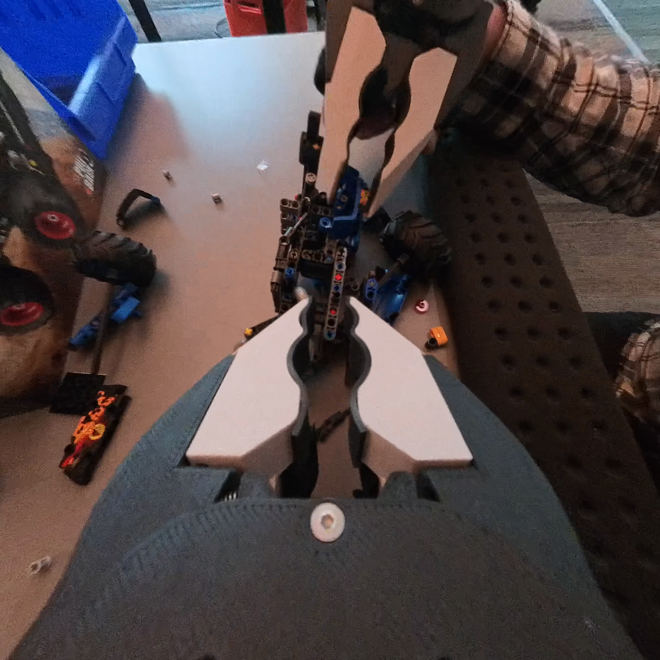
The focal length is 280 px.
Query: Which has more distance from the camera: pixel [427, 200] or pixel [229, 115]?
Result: pixel [229, 115]
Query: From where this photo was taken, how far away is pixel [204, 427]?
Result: 7.0 cm
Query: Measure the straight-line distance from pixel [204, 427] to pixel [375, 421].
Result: 4.4 cm
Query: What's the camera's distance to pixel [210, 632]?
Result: 3.8 cm
